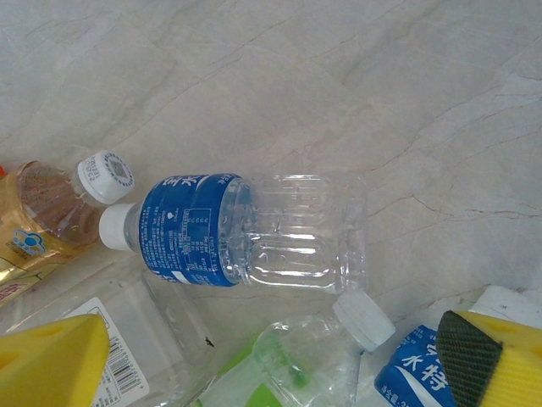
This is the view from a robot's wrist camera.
Is the gripper located left or right of the blue-and-white label located at column 179, row 242 in the camera view?
right
As seen from the wrist camera, should the bottle located at column 218, row 229 be pushed left or right so that it lines up with the gripper?
right
Is 50 millimetres forward too short, in the sense that the gripper's fingertips would stop short of the blue-and-white label located at column 179, row 242? Reply YES or NO.
YES
